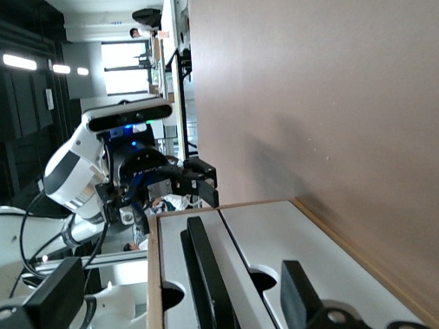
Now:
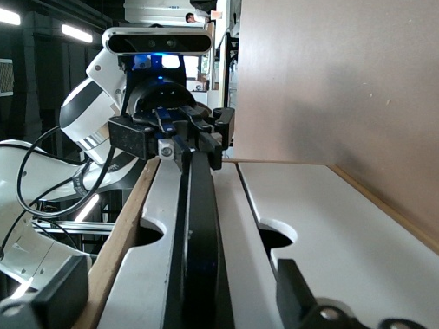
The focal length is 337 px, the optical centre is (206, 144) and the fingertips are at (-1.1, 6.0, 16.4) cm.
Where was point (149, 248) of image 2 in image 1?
[179, 308]
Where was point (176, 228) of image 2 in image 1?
[191, 285]
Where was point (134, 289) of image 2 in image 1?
out of view
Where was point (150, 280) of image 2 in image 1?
out of view
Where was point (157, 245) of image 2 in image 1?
[183, 303]
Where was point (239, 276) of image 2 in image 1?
[245, 319]
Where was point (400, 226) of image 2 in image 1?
[346, 254]
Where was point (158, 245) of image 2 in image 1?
[184, 303]
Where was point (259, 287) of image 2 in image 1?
[260, 327]
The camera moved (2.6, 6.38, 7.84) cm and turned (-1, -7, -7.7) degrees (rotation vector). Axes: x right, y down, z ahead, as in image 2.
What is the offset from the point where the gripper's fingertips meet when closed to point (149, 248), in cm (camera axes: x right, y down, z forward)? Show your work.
In image 1: (179, 308)
Lens distortion: small
Corrected for the turn = (179, 308) rotated by (1, 7, 7.7) degrees = (199, 298)
Shift in x = 199 - 149 = 50 px
Pixels from centre = 199 - 206 = -7 px
Depth = (focal length * move right - pixels from centre * move ahead) / shift = (337 * 2.6 - (-7) * 7.84) / 50 = (876.2 - (-54.88)) / 50 = 931.08 / 50 = 18.6 cm
Right of the camera = (x - centre x) * depth / focal length = (149 - 206) * 18.6 / 337 = -3.1 cm
Down from the camera = (y - centre y) * depth / focal length = (248 - 144) * 18.6 / 337 = 5.7 cm
From the fingertips = (right, down, depth) - fingertips = (-3.1, 5.7, 18.6) - (-1.1, 6.0, 16.4) = (-2.0, -0.3, 2.2) cm
Between the fingers? no
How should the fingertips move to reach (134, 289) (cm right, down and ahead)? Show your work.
In image 1: out of view, so can't triangulate
Depth ≈ 15.0 cm
Right of the camera = (x - centre x) * depth / focal length = (134 - 206) * 15.0 / 337 = -3.2 cm
Down from the camera = (y - centre y) * depth / focal length = (289 - 144) * 15.0 / 337 = 6.5 cm
From the fingertips = (right, down, depth) - fingertips = (-3.2, 6.5, 15.0) - (-1.1, 6.0, 16.4) = (-2.1, 0.5, -1.4) cm
Between the fingers? maybe
